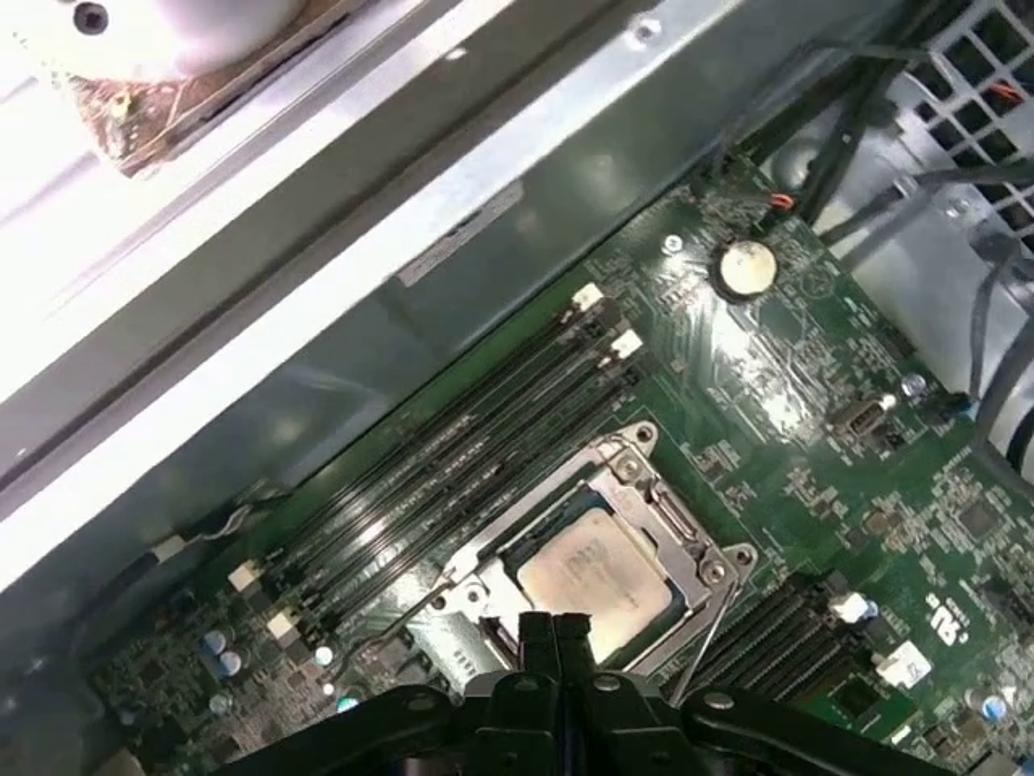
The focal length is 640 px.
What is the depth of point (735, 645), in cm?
22.2
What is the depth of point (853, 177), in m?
0.253
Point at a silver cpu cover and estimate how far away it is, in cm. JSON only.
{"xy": [601, 542], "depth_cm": 21.8}
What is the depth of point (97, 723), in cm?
20.8
